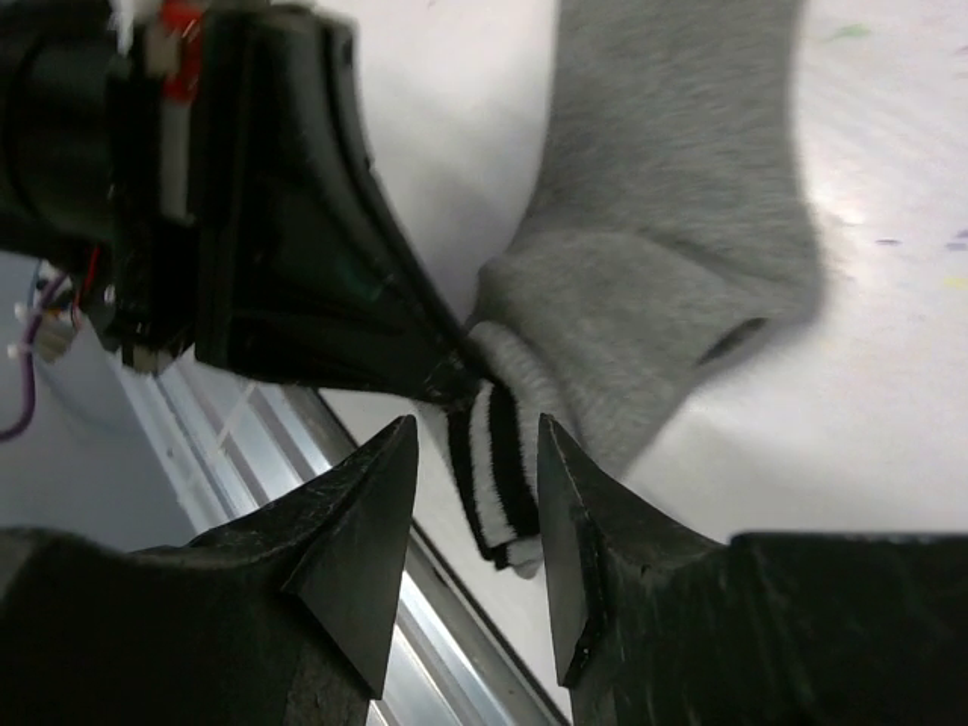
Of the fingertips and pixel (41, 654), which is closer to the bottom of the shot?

Pixel (41, 654)

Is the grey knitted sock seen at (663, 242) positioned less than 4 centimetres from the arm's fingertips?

No

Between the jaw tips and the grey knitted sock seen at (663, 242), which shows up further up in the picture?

The grey knitted sock seen at (663, 242)

